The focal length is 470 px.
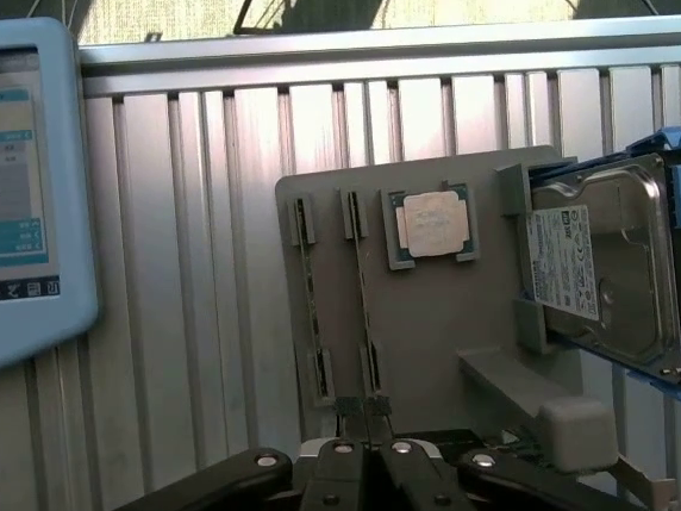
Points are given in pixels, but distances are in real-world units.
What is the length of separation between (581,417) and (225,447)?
0.246 meters

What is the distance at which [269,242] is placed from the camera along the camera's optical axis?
1.113 feet

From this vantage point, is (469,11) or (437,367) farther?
(469,11)

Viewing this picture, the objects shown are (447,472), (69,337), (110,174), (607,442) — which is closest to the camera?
(447,472)

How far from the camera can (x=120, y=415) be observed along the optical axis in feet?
1.116

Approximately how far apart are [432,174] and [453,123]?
43 mm

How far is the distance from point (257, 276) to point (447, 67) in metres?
0.207

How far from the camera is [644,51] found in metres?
0.348

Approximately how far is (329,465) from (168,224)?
0.279 m

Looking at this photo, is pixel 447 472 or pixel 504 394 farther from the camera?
pixel 504 394

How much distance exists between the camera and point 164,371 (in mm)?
340

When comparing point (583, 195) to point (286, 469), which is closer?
point (286, 469)

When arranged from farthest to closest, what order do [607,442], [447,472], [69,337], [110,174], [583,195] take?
[110,174]
[69,337]
[583,195]
[607,442]
[447,472]

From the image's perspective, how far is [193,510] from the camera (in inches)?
3.16

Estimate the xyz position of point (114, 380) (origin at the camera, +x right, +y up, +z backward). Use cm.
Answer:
(-16.5, -9.1, -33.8)

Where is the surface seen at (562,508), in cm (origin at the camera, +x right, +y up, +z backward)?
(3.9, -4.4, -8.2)

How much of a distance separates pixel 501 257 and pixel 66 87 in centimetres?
32.0

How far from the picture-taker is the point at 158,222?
33.6cm

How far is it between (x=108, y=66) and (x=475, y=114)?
0.879 feet

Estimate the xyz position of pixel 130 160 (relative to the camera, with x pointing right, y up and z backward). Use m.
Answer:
(-0.152, 0.069, -0.334)

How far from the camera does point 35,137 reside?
0.990 ft

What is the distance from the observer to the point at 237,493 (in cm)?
8.7

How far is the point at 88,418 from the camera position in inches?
13.38
